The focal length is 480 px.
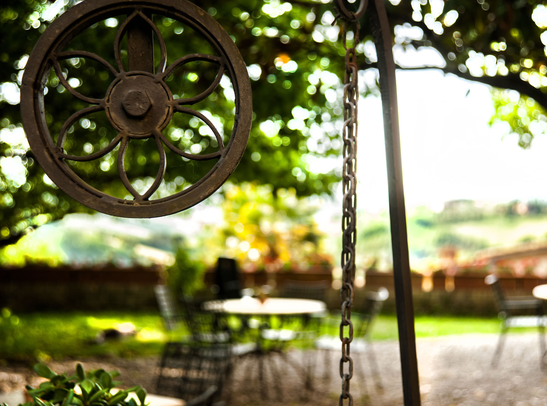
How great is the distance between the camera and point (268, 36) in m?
4.02

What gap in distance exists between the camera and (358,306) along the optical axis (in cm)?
966

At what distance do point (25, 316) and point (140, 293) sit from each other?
84.7 inches

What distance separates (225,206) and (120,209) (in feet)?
42.9

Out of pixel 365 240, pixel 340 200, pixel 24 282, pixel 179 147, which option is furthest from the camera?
pixel 365 240

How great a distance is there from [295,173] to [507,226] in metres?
17.3

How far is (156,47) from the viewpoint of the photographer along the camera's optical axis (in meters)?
3.59

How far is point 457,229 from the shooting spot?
21703 millimetres

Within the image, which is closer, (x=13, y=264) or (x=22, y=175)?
(x=22, y=175)

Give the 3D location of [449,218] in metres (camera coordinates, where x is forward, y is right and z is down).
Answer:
(21.72, 7.99, 0.72)

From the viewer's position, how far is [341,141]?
258 inches

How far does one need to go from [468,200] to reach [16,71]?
20321 mm

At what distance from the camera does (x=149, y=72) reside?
1312 mm

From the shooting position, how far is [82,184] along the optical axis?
1.26m

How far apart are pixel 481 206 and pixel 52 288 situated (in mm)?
17670

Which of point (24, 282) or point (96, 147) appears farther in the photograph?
point (24, 282)

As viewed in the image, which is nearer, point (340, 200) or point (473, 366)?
point (473, 366)

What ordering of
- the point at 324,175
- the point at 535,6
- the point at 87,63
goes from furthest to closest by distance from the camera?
the point at 324,175 → the point at 87,63 → the point at 535,6

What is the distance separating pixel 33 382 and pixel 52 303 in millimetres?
5477

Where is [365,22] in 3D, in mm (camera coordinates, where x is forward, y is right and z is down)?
(2871, 548, -1082)

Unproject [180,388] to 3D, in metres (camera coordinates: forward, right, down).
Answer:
(3.30, -0.64, 1.28)

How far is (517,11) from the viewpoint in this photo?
3062 mm

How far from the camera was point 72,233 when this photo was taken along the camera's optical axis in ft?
63.4
